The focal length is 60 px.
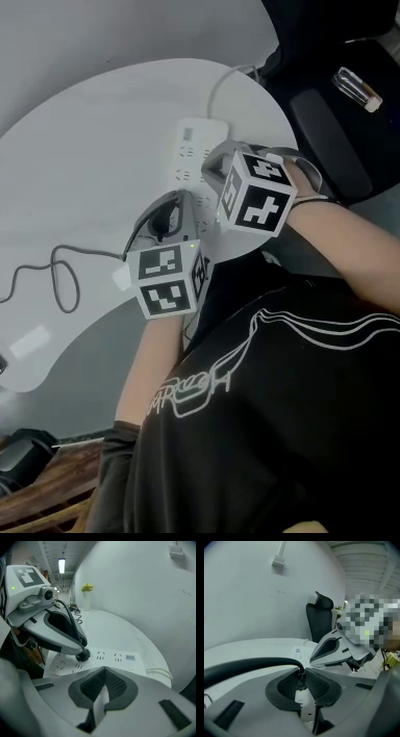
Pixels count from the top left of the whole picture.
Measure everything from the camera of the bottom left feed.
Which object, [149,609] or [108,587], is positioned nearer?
[149,609]

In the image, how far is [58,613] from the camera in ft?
0.33

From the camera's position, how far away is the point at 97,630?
1.006 ft

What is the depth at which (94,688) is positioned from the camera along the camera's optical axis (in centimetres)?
6.8

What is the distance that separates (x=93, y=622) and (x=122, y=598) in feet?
1.26

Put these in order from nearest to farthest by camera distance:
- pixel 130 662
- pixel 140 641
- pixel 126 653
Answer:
pixel 130 662 < pixel 126 653 < pixel 140 641

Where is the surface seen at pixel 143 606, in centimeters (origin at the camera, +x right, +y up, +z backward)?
(32.6, 24.1, -30.9)

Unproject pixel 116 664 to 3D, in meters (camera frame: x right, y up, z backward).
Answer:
(0.041, -0.058, -0.119)

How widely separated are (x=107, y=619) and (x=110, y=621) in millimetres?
52

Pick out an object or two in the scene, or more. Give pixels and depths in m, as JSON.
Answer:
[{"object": "white power strip", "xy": [113, 656], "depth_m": 0.138}]

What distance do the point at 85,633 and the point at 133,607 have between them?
43.6 centimetres

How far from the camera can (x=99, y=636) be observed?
0.26 meters

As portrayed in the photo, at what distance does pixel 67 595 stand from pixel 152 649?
5093mm

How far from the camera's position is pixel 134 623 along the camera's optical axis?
42.9 cm

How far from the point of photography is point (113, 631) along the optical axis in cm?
29.3

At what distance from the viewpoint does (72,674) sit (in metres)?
0.07

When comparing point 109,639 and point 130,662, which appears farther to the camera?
point 109,639

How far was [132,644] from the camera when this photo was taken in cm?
21.2
